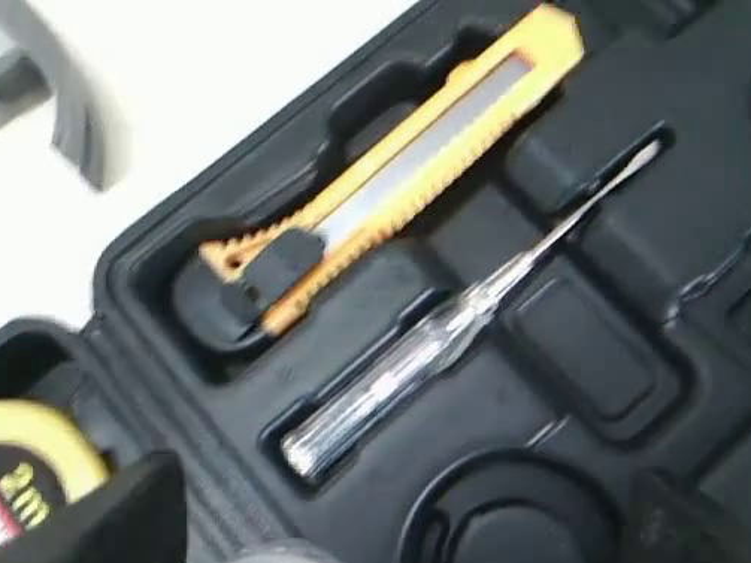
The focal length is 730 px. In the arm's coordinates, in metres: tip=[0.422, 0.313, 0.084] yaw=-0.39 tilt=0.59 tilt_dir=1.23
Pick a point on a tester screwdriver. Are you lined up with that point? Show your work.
Tester screwdriver: at (465, 320)
Going straight down, the gripper lands at: (396, 525)
Gap right in the image: about 0.019 m
Gap up in the image: about 0.057 m
Image right, in the arm's axes = (cos(yaw), sin(yaw)) = (cos(-0.39), sin(-0.39)) = (0.925, -0.380)
Image up, in the arm's axes = (-sin(yaw), cos(yaw)) = (0.380, 0.925)
Move = gap right * image right + gap up * image up = 0.019 * (0.925, -0.380) + 0.057 * (0.380, 0.925) = (0.039, 0.046) m
New position = tip + move = (0.422, 0.313) + (0.039, 0.046) = (0.461, 0.359) m
Distance to move = sqrt(0.039^2 + 0.046^2) = 0.060 m
Lined up (within 0.02 m)? 0.060 >= 0.02, so no
